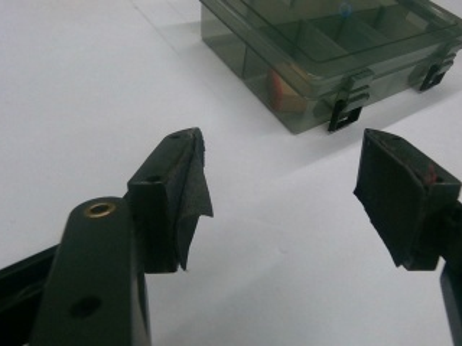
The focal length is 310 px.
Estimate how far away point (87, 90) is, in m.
0.199
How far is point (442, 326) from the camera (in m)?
0.151
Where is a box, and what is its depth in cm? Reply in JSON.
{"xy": [324, 55], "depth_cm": 19.0}
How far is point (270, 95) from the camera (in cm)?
21.4
